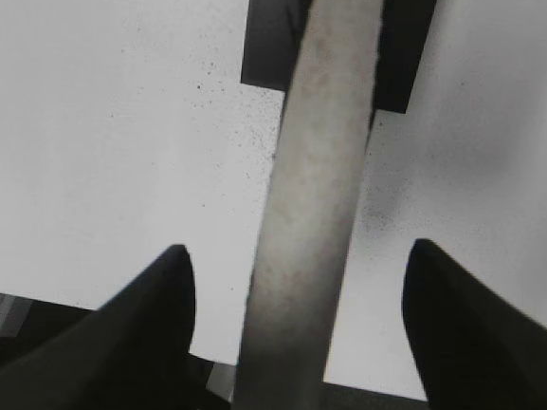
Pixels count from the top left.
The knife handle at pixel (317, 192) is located 4.7 cm from the end effector's fingertips.
